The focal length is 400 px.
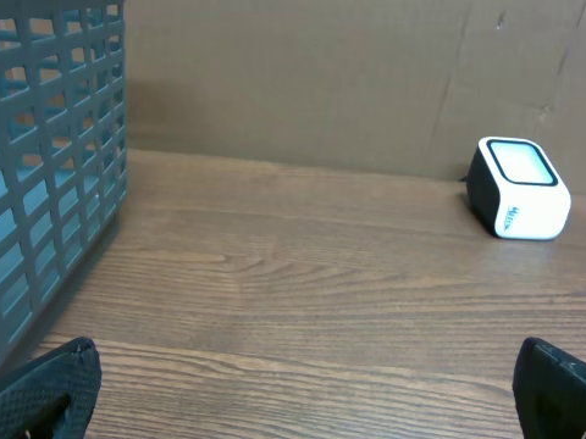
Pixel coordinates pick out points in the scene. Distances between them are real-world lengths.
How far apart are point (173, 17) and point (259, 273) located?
388 millimetres

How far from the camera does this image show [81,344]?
0.085m

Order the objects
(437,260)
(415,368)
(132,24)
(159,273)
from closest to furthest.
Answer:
(415,368), (159,273), (437,260), (132,24)

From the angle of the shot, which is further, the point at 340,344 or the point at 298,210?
the point at 298,210

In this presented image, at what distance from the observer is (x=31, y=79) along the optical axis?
221 millimetres

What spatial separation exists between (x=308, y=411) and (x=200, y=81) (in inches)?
18.95

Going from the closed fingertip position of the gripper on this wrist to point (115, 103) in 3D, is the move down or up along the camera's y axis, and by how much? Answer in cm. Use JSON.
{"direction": "up", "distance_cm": 13.9}

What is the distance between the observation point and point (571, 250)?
45.9 cm

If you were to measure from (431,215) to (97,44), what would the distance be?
410 millimetres

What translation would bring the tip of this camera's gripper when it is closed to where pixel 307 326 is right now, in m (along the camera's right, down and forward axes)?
(0.011, 0.056, 0.237)

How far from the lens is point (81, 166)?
0.301 m

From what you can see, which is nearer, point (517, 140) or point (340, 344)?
point (340, 344)

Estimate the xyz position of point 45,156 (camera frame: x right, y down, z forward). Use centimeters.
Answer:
(-15.5, -3.9, 25.0)

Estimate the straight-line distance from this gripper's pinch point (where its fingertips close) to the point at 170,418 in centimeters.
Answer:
20.2

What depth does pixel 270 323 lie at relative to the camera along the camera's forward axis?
1.092ft

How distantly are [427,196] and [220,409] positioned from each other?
410 mm

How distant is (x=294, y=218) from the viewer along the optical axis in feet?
1.585

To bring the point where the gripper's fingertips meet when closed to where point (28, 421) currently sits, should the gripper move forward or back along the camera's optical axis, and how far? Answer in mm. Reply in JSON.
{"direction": "back", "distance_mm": 27}

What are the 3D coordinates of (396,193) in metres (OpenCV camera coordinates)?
(0.147, -0.037, 0.562)

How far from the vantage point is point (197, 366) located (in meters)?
0.291

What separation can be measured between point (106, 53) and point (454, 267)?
381mm

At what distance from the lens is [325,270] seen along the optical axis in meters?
0.400

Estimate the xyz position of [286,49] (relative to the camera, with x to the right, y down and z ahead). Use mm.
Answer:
(-9, -237, 551)

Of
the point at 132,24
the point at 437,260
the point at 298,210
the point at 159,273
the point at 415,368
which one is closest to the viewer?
the point at 415,368

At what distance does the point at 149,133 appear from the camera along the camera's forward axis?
62.9cm

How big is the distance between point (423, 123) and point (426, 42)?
11.2 centimetres

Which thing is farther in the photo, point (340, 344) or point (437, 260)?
point (437, 260)
